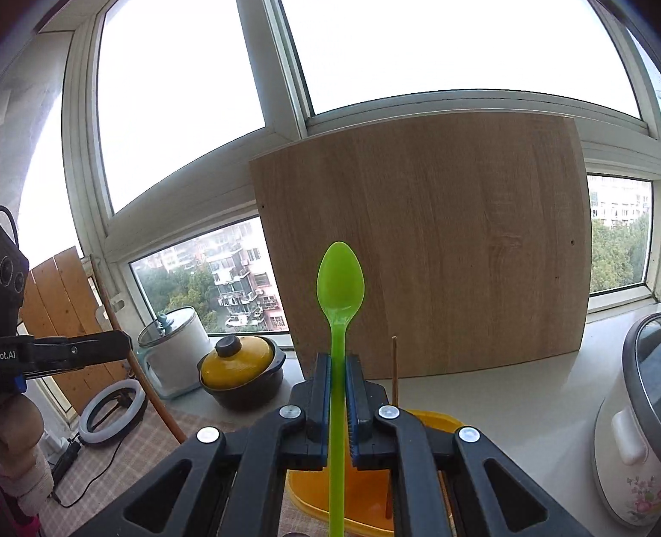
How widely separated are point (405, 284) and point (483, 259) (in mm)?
124

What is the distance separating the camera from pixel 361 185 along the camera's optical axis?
1.178 feet

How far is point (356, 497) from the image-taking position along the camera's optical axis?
22.4 centimetres

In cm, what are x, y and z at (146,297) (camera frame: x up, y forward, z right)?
(-8.2, 71.6, -61.6)

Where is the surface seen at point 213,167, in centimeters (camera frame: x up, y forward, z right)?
(19.8, 44.3, -22.2)

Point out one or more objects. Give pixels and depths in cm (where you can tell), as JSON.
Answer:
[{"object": "green plastic spoon", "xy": [339, 288], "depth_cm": 13.5}, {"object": "white cooker", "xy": [638, 421]}]

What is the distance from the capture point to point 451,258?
349 millimetres

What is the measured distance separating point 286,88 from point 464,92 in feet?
0.990

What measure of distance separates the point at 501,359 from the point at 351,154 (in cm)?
40.9

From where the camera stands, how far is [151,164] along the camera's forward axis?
508 millimetres

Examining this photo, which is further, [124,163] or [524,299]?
[124,163]

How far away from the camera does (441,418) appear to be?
18.1 cm

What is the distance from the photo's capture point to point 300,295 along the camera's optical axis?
429mm

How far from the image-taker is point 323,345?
442 millimetres

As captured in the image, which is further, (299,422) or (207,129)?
(207,129)

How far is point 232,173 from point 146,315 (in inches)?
24.14

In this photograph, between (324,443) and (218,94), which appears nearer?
(324,443)

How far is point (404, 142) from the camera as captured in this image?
326 mm
